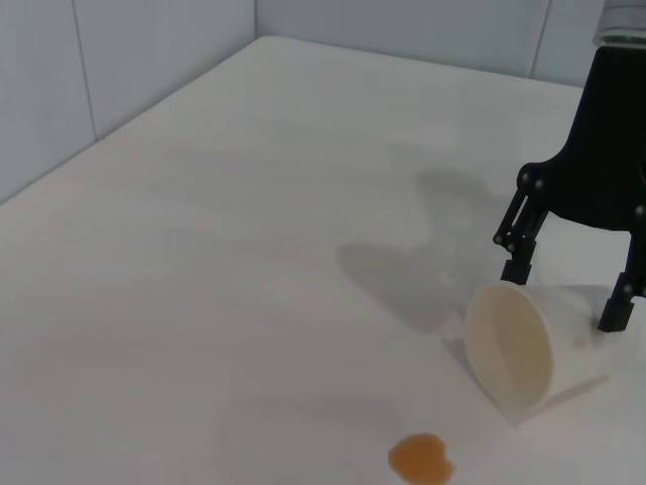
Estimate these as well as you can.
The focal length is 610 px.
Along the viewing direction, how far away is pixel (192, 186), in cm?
55
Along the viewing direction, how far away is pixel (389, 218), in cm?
53
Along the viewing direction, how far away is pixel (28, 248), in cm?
46
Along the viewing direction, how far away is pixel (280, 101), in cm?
72
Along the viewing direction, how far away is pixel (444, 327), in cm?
42
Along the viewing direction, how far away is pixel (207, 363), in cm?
38
